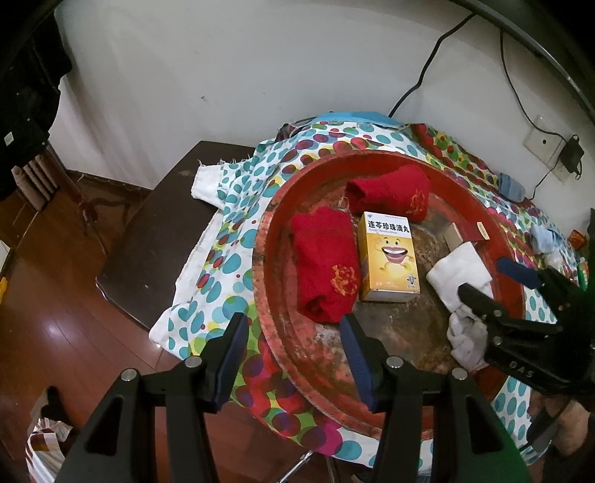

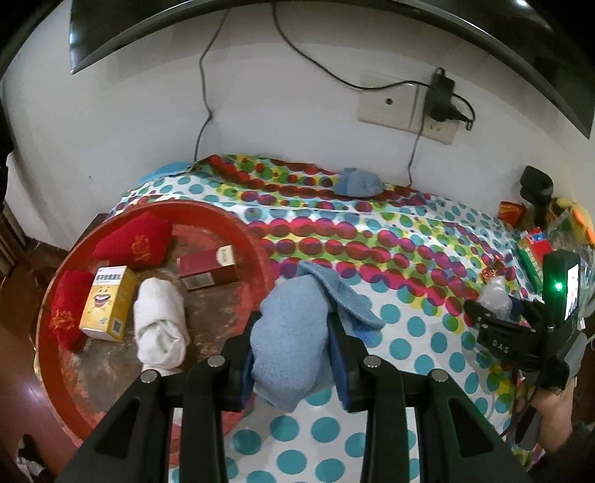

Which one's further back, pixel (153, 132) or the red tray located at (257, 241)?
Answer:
Pixel (153, 132) is the farther one.
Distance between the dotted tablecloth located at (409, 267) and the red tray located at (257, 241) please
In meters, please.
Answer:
roughly 0.188 m
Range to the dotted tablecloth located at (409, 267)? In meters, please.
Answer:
Looks like 0.263 m.
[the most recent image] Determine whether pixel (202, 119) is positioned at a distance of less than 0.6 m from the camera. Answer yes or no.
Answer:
Yes.
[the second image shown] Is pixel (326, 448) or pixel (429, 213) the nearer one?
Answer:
Should be pixel (326, 448).
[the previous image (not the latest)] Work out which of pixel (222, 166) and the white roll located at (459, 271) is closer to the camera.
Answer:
The white roll located at (459, 271), I think.
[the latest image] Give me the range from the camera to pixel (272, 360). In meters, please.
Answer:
Close to 0.079 m.
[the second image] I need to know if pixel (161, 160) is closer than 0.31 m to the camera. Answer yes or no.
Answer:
No.
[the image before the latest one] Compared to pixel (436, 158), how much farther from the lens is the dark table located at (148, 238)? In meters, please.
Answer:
The gap is 0.079 m.
